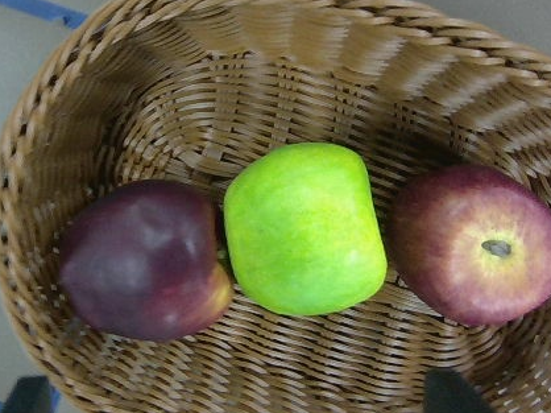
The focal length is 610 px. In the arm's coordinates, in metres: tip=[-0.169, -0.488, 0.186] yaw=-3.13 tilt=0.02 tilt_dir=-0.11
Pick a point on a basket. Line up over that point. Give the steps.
Basket: pixel (202, 70)
Going straight down, the gripper lands at: (220, 262)
Error right in the image ≈ -0.006 m
Error up in the image ≈ 0.090 m
Image right, in the arm's axes = (cos(yaw), sin(yaw)) = (cos(-3.13), sin(-3.13)) = (-1.000, -0.012)
Image up, in the arm's axes = (-sin(yaw), cos(yaw)) = (0.012, -1.000)
Move = error right * image right + error up * image up = -0.006 * (-1.000, -0.012) + 0.090 * (0.012, -1.000) = (0.007, -0.090) m
Target = tip + move = (-0.169, -0.488) + (0.007, -0.090) = (-0.162, -0.578) m
Distance to move = sqrt(0.007^2 + (-0.090)^2) = 0.090 m
Lined up already (within 0.02 m)? 0.090 >= 0.02, so no
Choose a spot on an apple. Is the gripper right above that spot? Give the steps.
Apple: pixel (477, 244)
Going straight down, the gripper lands at: (220, 262)
Error right in the image ≈ 0.115 m
Error up in the image ≈ 0.008 m
Image right, in the arm's axes = (cos(yaw), sin(yaw)) = (cos(-3.13), sin(-3.13)) = (-1.000, -0.012)
Image up, in the arm's axes = (-sin(yaw), cos(yaw)) = (0.012, -1.000)
Move = error right * image right + error up * image up = 0.115 * (-1.000, -0.012) + 0.008 * (0.012, -1.000) = (-0.115, -0.009) m
Target = tip + move = (-0.169, -0.488) + (-0.115, -0.009) = (-0.284, -0.497) m
Distance to move = sqrt((-0.115)^2 + (-0.009)^2) = 0.115 m
Lined up (within 0.02 m)? 0.115 >= 0.02, so no
